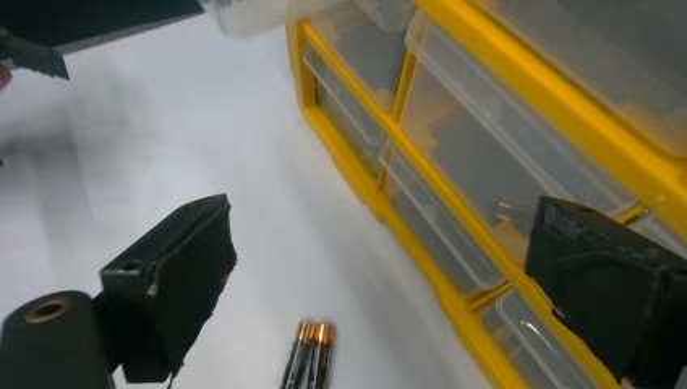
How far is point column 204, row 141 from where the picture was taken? Its depth is about 37.3 cm.
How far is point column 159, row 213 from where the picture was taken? Its depth is about 33.2 cm.
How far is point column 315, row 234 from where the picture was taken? Its depth is about 32.6 cm.
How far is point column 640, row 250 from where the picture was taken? Its depth is about 6.4 cm.
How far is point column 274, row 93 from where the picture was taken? Its depth is about 40.9 cm.
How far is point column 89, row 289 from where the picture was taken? Its depth is about 29.6 cm.
